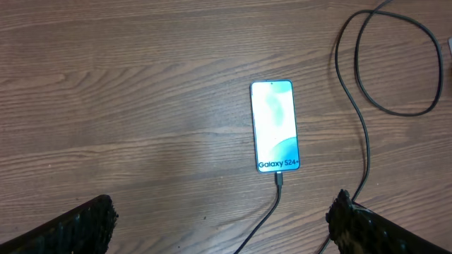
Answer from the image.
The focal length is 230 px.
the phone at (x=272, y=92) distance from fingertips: 13.0 in
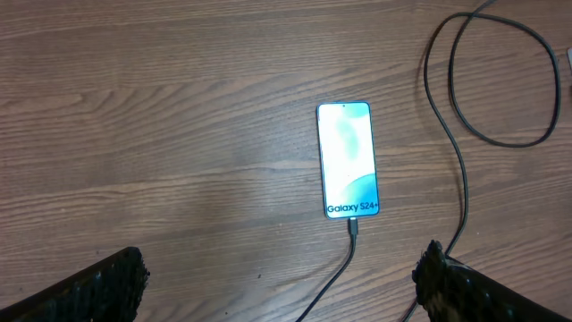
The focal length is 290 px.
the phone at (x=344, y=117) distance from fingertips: 13.0 in
